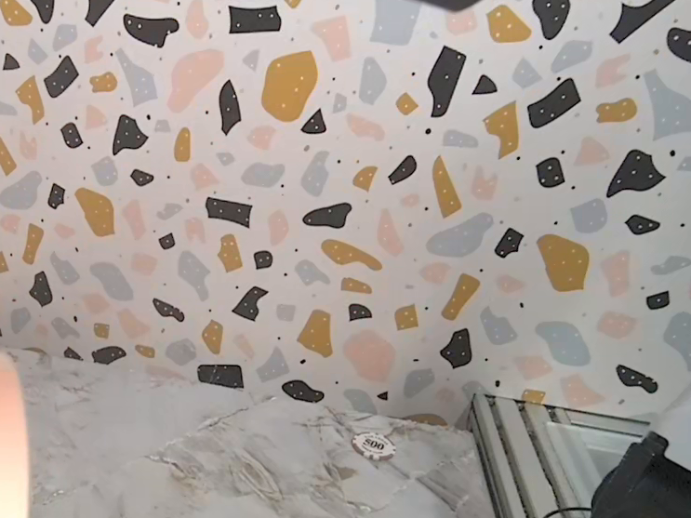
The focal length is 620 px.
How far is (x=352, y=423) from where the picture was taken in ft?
2.192

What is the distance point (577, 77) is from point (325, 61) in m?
0.227

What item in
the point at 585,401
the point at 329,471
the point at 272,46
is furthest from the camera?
the point at 585,401

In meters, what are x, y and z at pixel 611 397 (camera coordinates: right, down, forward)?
(0.272, 0.146, 0.784)

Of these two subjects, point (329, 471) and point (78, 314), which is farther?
point (78, 314)

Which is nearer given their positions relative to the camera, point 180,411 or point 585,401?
point 180,411

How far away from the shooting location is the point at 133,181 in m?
0.697

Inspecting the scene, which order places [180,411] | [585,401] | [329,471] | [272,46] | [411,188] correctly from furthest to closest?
[585,401] → [411,188] → [272,46] → [180,411] → [329,471]

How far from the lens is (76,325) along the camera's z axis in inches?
29.41

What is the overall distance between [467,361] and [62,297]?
48.8 centimetres

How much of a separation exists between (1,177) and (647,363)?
0.745 m

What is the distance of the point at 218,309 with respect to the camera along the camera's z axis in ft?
2.439

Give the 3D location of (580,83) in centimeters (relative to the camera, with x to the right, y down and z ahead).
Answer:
(19.9, -14.6, 68.7)

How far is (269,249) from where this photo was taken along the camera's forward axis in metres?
0.725

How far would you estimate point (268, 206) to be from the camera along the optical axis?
71.1 centimetres

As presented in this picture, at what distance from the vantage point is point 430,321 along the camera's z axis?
0.752 meters

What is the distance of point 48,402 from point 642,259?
24.10 inches

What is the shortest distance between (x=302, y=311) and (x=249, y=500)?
26.6 cm

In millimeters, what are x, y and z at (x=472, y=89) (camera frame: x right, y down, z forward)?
(109, -148, 686)

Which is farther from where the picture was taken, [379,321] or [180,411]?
[379,321]

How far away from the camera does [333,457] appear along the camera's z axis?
606mm

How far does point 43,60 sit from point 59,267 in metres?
0.228

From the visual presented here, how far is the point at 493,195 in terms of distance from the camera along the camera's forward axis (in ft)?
2.344
